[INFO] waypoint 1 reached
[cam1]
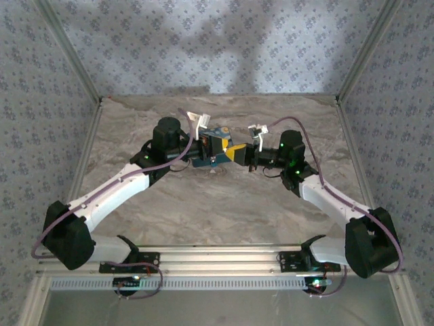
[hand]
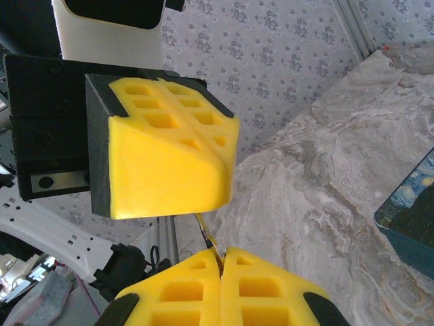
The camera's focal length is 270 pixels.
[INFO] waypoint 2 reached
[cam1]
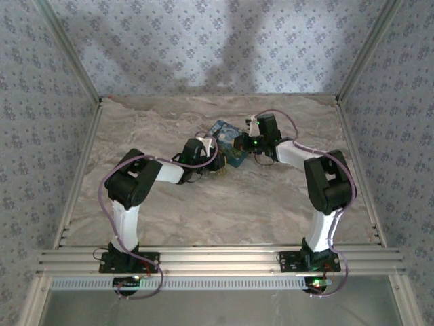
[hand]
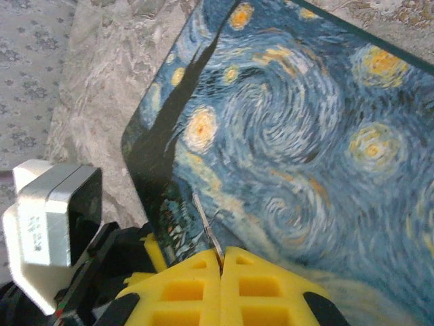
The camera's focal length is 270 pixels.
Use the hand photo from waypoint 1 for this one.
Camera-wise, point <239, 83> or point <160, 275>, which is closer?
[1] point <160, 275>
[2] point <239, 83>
1
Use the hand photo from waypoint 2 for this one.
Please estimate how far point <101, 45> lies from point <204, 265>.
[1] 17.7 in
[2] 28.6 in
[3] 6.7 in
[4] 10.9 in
1
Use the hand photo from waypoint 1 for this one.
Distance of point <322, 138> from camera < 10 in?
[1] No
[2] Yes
1
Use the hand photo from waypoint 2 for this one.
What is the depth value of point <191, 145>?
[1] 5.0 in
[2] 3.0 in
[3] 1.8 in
1
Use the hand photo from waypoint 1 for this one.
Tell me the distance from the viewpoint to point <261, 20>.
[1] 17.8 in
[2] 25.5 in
2
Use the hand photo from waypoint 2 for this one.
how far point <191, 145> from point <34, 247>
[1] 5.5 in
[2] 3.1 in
2
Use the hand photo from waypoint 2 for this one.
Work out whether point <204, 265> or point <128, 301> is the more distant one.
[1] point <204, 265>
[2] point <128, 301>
1
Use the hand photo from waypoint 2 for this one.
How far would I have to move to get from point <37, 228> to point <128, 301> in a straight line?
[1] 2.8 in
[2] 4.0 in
1
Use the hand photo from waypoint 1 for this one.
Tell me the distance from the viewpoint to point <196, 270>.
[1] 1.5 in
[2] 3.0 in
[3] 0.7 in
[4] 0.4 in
2
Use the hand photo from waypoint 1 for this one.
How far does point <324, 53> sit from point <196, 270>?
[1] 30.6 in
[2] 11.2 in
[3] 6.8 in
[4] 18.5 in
1
